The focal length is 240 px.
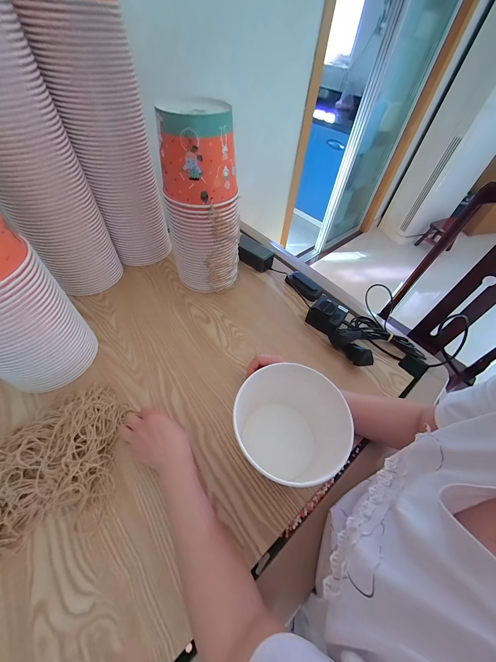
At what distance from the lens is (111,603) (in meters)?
0.307

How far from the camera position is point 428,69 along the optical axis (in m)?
1.456

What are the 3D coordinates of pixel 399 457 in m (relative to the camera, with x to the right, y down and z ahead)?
(0.198, 0.165, 0.318)

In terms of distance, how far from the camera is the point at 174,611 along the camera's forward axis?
31.0cm

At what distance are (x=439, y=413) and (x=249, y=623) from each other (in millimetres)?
327

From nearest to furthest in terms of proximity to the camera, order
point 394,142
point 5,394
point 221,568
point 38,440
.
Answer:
point 221,568 → point 38,440 → point 5,394 → point 394,142

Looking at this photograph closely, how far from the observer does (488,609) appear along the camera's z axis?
0.151m

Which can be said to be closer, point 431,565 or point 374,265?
point 431,565

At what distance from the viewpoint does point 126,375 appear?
49.3 cm

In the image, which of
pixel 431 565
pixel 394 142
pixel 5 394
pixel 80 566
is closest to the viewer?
pixel 431 565

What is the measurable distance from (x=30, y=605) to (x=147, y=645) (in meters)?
0.153

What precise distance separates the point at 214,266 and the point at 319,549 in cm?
56.5

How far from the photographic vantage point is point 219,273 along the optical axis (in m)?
0.606

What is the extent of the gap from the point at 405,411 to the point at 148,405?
0.458 metres

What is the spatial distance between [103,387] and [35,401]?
11.8 cm

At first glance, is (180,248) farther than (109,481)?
Yes

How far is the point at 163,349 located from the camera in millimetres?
538

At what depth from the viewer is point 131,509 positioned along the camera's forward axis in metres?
0.365

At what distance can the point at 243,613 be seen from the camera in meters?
0.254

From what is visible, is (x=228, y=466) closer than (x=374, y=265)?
Yes

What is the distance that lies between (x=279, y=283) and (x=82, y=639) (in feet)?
2.316

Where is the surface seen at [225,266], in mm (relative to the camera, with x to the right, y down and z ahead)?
(-56, -159, 604)

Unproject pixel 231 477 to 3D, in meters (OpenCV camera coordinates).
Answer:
(-0.027, 0.240, 0.399)
